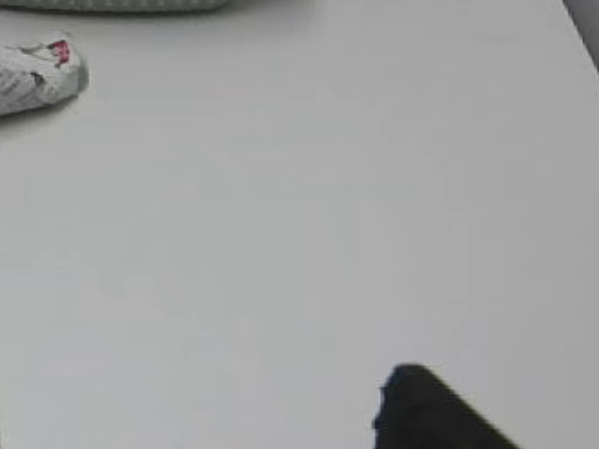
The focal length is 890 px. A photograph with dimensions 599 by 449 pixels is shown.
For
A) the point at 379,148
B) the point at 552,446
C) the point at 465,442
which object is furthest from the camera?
the point at 379,148

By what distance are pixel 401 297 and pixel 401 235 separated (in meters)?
0.04

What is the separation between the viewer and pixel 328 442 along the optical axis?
35.8cm

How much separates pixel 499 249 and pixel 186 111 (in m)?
0.17

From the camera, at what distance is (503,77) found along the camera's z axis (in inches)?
20.10

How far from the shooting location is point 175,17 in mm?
518

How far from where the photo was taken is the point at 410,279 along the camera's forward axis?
1.360 feet

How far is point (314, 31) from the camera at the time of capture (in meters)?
0.52

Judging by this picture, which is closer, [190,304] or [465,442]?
[465,442]

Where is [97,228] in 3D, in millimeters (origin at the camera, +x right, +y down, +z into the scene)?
(-95, 2, 413)

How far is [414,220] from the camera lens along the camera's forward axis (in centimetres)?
43.7

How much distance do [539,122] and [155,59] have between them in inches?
8.19

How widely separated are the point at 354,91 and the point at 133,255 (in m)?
0.16

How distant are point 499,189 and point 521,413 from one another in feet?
0.41

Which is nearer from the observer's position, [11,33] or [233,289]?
[233,289]

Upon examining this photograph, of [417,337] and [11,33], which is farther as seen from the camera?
[11,33]

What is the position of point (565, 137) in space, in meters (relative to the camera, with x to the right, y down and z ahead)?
(0.136, -0.045, 0.484)

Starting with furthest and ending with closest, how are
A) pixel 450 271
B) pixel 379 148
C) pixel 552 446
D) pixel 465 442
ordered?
pixel 379 148 → pixel 450 271 → pixel 552 446 → pixel 465 442

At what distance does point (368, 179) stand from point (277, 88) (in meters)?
0.08

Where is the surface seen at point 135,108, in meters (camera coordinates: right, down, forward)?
(-0.086, -0.062, 0.467)

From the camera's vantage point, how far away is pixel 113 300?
38.9 centimetres

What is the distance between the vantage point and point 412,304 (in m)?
0.41

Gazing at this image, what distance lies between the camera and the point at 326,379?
37.6 centimetres
